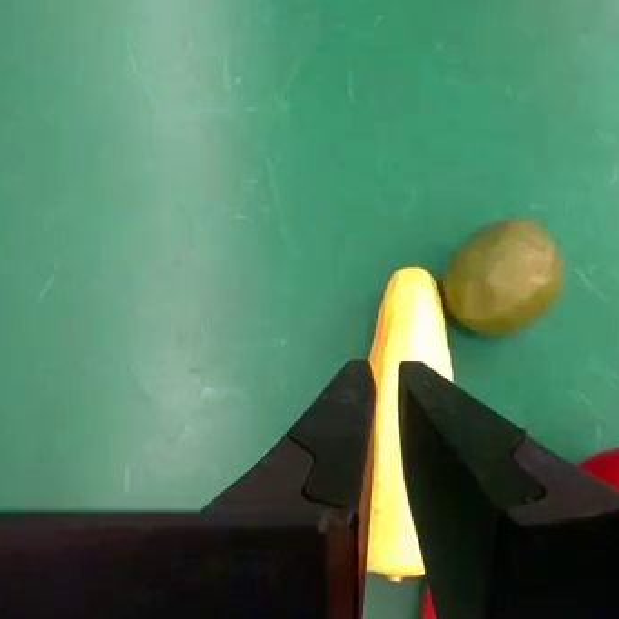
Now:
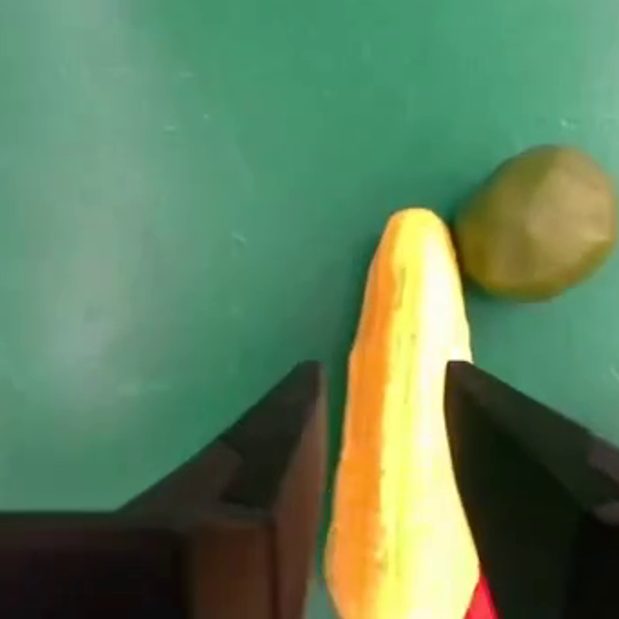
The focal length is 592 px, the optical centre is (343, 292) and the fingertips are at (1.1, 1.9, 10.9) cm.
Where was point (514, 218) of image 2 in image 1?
[477, 271]
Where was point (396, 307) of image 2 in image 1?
[392, 338]
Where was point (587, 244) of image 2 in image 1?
[533, 287]
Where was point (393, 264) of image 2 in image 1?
[392, 306]
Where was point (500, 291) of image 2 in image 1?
[474, 324]
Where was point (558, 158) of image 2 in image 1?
[510, 227]
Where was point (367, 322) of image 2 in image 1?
[375, 342]
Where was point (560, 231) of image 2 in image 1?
[511, 278]
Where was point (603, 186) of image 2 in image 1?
[546, 246]
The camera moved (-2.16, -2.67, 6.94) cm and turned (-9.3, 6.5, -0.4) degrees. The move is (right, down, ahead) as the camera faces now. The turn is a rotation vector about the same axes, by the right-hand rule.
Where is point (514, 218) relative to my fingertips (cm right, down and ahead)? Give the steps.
In image 1: (477, 271)
Lens distortion: small
Without the rotation = (477, 271) rotated by (9.3, -6.5, 0.4) degrees = (410, 175)
Parallax in x = 410 - 514 = -104 px
Pixels from centre = 410 - 343 = 67 px
Depth = (focal length · move right - pixels from centre · move ahead) / parallax = (592 · (-2.16) - 67 · 6.94) / (-104) = (-1278.72 - 464.98) / (-104) = -1743.7 / (-104) = 16.8 cm
Right of the camera = (x - centre x) · depth / focal length = (514 - 343) · 16.8 / 592 = 4.9 cm
Down from the camera = (y - centre y) · depth / focal length = (218 - 292) · 16.8 / 592 = -2.1 cm
Offset = (right, down, depth) - fingertips = (4.9, -2.1, 16.8) - (1.1, 1.9, 10.9) = (3.8, -4.0, 5.9) cm
Between the fingers? no
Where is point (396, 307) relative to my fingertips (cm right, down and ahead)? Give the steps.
In image 1: (392, 338)
Lens distortion: small
Without the rotation = (392, 338) rotated by (9.3, -6.5, 0.4) degrees = (325, 242)
Parallax in x = 325 - 396 = -71 px
Pixels from centre = 325 - 343 = -18 px
Depth = (focal length · move right - pixels from centre · move ahead) / parallax = (592 · (-2.16) - (-18) · 6.94) / (-71) = (-1278.72 - (-124.92)) / (-71) = -1153.8 / (-71) = 16.3 cm
Right of the camera = (x - centre x) · depth / focal length = (396 - 343) · 16.3 / 592 = 1.5 cm
Down from the camera = (y - centre y) · depth / focal length = (307 - 292) · 16.3 / 592 = 0.4 cm
Offset = (right, down, depth) - fingertips = (1.5, 0.4, 16.3) - (1.1, 1.9, 10.9) = (0.4, -1.5, 5.4) cm
Between the fingers? no
